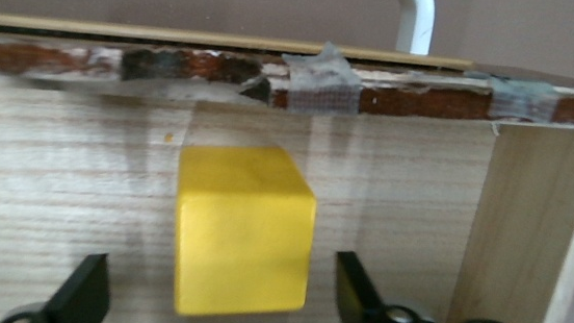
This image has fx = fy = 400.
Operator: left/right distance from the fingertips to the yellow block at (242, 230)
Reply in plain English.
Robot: Should be 9 mm to the right.
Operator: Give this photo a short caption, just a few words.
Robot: Yellow block between gripper fingers
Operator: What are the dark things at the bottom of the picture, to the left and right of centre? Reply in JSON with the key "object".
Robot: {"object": "gripper fingers"}
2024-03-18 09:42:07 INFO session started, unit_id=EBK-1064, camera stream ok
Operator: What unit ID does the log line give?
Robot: The unit ID in the log line is EBK-1064.
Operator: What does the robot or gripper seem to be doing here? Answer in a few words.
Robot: Reaching to grasp a block
